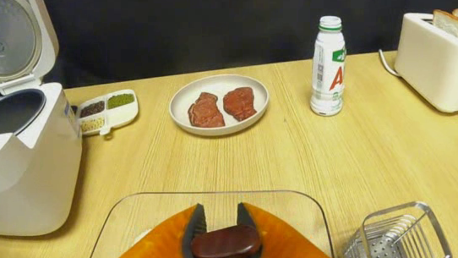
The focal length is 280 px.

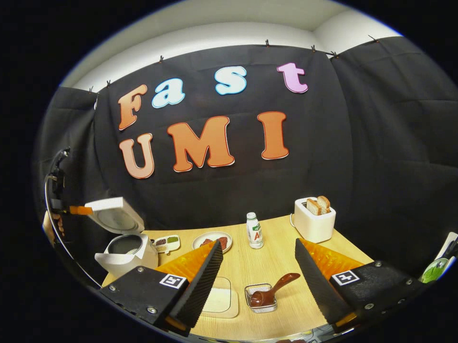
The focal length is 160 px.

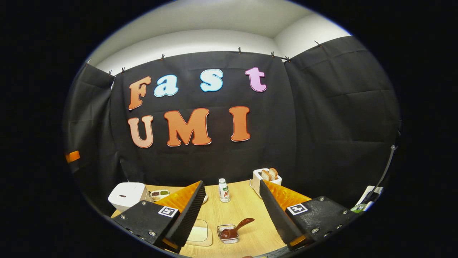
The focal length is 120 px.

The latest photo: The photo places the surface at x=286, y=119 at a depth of 38.1 inches.
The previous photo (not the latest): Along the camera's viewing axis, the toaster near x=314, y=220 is 17.9 inches out.
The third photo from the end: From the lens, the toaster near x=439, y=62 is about 14.2 inches away.
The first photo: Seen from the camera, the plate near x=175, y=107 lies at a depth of 21.6 inches.
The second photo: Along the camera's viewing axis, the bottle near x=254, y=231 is 21.6 inches out.
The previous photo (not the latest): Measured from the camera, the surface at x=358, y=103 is 23.3 inches away.
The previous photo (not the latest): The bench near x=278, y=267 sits 16.5 inches from the camera.
